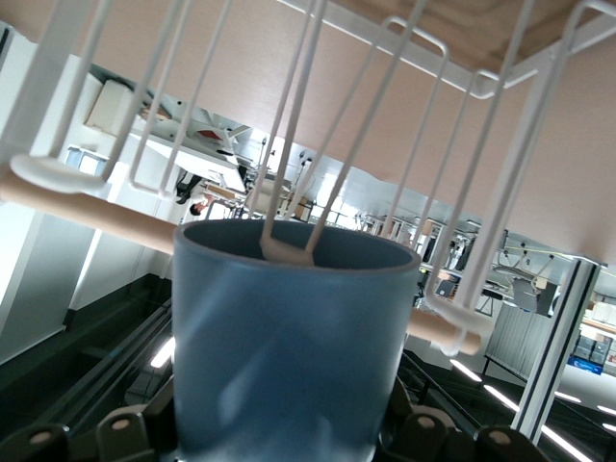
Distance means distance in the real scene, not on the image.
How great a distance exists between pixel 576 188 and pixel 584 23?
0.271 m

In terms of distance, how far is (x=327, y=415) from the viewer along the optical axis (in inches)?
3.81

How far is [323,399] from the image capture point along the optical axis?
9.5cm

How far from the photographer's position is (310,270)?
85 millimetres

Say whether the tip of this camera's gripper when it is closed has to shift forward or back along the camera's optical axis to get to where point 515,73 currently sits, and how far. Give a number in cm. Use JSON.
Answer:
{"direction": "forward", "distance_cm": 5.8}

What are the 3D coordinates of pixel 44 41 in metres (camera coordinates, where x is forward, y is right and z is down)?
(0.156, -0.112, -0.081)

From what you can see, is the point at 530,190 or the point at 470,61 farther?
the point at 530,190

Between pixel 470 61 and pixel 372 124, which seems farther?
pixel 372 124

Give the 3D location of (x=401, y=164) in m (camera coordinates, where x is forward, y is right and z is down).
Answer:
(0.539, 0.131, -0.103)

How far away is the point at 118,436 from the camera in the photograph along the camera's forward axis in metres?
0.104

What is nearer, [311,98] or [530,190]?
[311,98]

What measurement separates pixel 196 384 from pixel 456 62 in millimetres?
243

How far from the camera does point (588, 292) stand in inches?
28.04

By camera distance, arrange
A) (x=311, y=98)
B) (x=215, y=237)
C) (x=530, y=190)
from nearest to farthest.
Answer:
(x=215, y=237) → (x=311, y=98) → (x=530, y=190)

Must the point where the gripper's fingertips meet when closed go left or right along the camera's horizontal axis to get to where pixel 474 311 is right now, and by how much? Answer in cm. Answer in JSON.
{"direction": "right", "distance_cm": 8.1}

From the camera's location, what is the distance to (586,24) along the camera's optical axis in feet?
0.574

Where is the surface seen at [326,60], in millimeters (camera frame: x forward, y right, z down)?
(302, 13, -142)

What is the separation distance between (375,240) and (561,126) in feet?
0.769

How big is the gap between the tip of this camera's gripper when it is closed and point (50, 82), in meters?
0.168

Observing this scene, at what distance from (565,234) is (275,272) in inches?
26.70

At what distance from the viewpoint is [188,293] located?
9.7 cm

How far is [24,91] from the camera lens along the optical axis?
154 mm

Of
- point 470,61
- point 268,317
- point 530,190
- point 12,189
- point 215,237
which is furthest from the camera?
point 530,190

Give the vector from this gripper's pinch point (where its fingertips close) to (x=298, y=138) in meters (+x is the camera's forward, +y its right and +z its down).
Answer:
(0.431, -0.009, -0.217)

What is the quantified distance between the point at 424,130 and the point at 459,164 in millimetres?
95

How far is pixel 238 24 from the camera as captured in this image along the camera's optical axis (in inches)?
11.52

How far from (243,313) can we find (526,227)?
705mm
